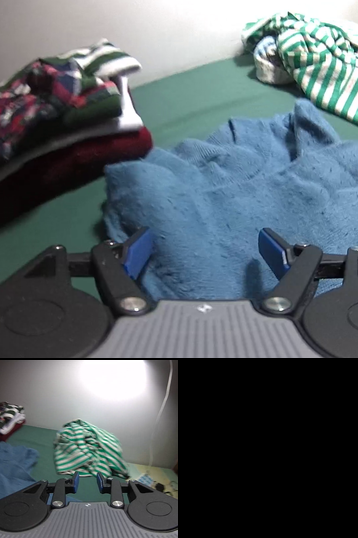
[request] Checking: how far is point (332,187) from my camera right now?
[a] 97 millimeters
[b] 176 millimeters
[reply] b
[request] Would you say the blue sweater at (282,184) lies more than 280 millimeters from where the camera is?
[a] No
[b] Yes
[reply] a
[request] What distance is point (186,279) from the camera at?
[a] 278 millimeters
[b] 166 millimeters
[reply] b
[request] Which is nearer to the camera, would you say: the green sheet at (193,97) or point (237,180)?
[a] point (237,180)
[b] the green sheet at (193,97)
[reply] a
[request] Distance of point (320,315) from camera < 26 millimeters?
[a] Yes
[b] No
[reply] b
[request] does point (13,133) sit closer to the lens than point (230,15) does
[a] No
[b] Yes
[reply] b
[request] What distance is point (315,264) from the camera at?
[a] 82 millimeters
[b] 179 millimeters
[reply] a
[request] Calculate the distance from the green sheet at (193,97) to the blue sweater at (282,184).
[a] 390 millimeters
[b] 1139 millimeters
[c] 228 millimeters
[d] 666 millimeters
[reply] c
